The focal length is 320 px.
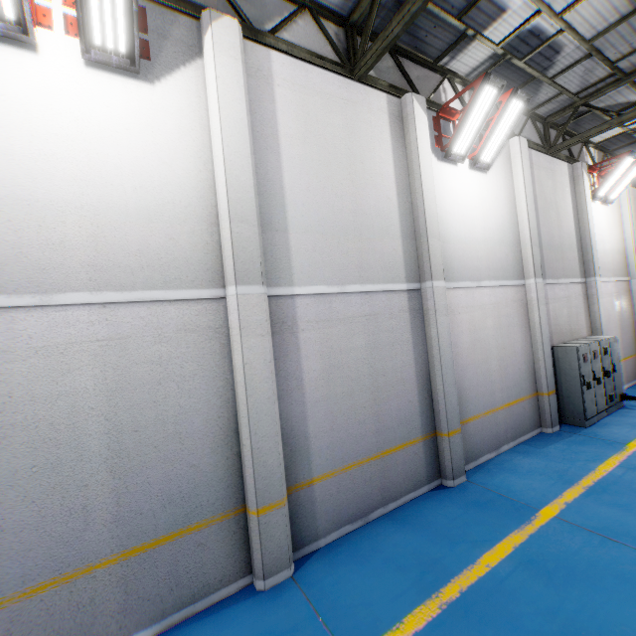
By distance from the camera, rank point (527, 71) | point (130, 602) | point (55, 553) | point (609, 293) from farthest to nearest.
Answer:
1. point (609, 293)
2. point (527, 71)
3. point (130, 602)
4. point (55, 553)

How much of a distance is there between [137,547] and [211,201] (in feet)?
14.7

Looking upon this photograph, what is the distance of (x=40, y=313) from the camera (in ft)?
11.4

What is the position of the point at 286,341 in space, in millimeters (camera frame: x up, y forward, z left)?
(-363, 4941, 486)

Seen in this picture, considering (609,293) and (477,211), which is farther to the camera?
(609,293)

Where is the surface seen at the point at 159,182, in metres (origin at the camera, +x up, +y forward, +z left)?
(1.78, 4.17, 2.08)

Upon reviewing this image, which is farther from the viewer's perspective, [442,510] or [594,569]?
[442,510]

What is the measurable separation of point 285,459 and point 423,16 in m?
8.44

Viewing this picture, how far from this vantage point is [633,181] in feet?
45.1

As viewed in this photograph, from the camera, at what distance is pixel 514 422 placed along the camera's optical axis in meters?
7.95

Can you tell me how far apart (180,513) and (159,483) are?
19.2 inches

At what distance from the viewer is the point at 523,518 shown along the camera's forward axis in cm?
521

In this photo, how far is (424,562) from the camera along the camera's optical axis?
176 inches

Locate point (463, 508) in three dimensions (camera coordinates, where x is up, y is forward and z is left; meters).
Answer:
(-3.37, 5.62, -2.58)

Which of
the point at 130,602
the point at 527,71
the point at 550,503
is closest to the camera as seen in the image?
the point at 130,602

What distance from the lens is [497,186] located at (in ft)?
27.2

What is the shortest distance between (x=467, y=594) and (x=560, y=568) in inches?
53.5

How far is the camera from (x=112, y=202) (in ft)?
12.8

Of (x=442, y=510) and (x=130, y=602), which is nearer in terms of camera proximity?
(x=130, y=602)

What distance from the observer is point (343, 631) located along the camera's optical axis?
11.8ft

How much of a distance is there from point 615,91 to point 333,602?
1384 centimetres

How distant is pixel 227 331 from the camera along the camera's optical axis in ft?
14.7

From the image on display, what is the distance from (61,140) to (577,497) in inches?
369
